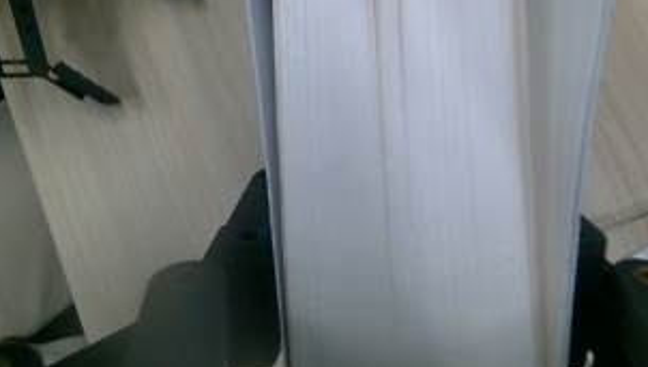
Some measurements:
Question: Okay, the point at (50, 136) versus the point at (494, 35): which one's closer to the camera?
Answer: The point at (494, 35) is closer to the camera.

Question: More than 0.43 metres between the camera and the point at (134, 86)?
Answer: no

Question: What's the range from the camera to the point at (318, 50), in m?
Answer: 0.071 metres, roughly.

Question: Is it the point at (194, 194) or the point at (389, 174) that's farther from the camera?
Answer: the point at (194, 194)

